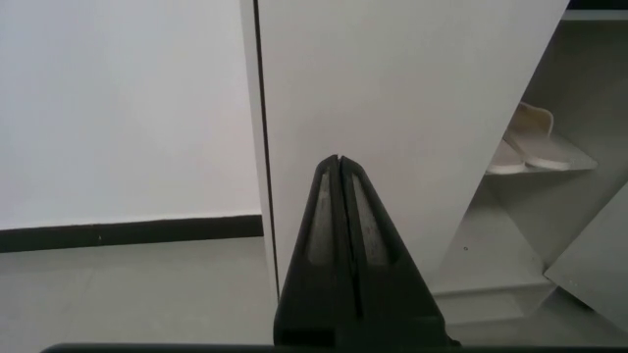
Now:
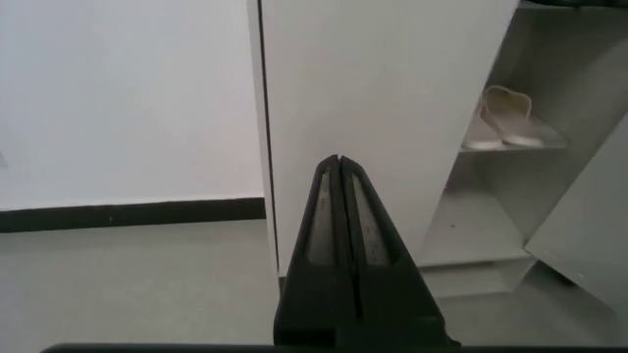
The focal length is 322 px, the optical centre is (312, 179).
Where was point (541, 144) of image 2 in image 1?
[567, 166]
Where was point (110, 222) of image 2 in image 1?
[99, 241]
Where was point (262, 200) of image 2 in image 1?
[259, 216]
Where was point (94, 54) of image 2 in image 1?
[76, 66]
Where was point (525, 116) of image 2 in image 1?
[546, 134]
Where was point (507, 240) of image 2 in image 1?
[525, 266]
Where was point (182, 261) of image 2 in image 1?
[174, 284]
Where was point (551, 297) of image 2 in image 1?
[571, 325]
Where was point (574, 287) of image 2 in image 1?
[593, 313]
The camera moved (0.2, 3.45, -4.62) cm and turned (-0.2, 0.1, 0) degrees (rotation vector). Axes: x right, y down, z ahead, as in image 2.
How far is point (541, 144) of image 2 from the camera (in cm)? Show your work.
Same point in image 1: (567, 166)
Lens distortion: small
With the camera's turn undone = (567, 166) rotated by (0.2, -0.1, 0) degrees = (566, 165)
Parallax in x = 566 - 541 = 25 px
Pixels from centre = 566 - 312 = 254 px
Depth = (focal length * move right - pixels from centre * move ahead) / parallax = (322 * 0.2 - 254 * (-4.62)) / 25 = (64.4 - (-1173.48)) / 25 = 1237.88 / 25 = 49.5 cm
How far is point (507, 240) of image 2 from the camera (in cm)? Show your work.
Same point in image 1: (525, 266)
Lens distortion: small
With the camera's turn undone = (525, 266) rotated by (0.2, -0.1, 0) degrees = (524, 265)
Parallax in y = 265 - 240 = 25 px
Pixels from centre = 265 - 179 = 86 px
Depth = (focal length * move down - pixels from centre * move ahead) / parallax = (322 * 3.45 - 86 * (-4.62)) / 25 = (1110.9 - (-397.32)) / 25 = 1508.22 / 25 = 60.3 cm
